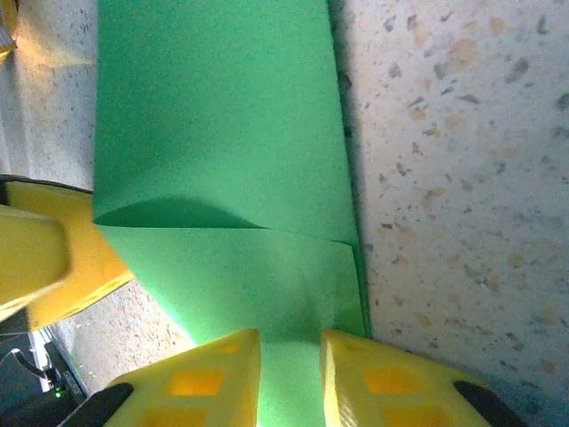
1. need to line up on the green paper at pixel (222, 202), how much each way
Go 21 millimeters to the left and 29 millimeters up.
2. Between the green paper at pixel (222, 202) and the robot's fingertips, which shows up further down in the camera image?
The robot's fingertips are further down in the camera image.
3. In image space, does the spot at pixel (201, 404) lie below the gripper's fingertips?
Yes.
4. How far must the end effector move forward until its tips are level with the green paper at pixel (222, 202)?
Looks like 29 millimeters.
